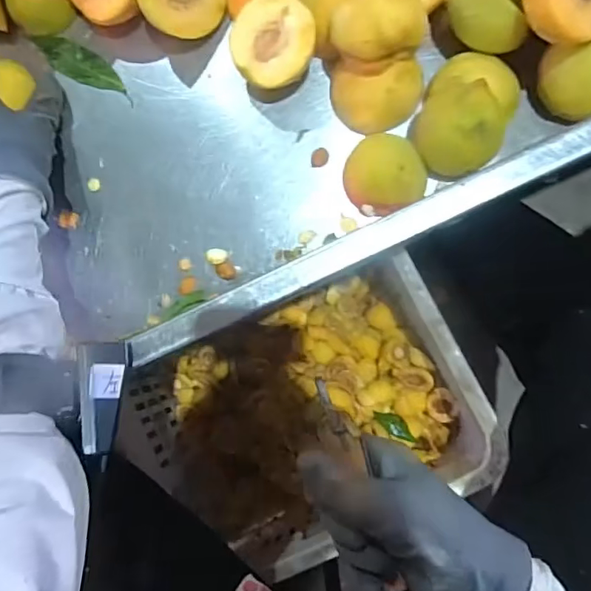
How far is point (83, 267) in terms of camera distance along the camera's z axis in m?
0.402

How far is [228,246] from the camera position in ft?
1.291

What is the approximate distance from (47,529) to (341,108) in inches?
12.89

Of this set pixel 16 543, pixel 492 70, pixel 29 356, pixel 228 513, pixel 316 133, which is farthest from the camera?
pixel 228 513

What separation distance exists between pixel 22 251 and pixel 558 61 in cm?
37.7

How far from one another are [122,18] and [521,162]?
1.031 ft

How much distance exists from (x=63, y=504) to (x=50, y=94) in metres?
0.322

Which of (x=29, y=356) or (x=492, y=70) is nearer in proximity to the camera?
(x=29, y=356)

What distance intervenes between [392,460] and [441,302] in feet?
1.572

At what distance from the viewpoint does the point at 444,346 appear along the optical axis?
49.1cm

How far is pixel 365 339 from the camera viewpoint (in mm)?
597

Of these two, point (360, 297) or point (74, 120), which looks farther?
point (360, 297)

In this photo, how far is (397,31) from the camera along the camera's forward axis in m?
0.329

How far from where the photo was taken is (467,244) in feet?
2.375

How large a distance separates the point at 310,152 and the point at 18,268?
22.4cm

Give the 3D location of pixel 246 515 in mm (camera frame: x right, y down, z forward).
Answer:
(-61, 272, 630)

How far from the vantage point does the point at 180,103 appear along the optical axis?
1.335 feet

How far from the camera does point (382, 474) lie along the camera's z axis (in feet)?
1.068

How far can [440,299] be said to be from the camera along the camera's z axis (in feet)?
2.524

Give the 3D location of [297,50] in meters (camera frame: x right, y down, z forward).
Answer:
(0.001, -0.177, 0.362)

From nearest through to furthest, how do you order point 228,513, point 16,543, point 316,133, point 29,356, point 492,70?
point 16,543
point 29,356
point 492,70
point 316,133
point 228,513

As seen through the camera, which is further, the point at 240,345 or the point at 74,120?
the point at 240,345

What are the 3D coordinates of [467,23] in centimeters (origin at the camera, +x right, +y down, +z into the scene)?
(11.7, -18.6, 34.7)
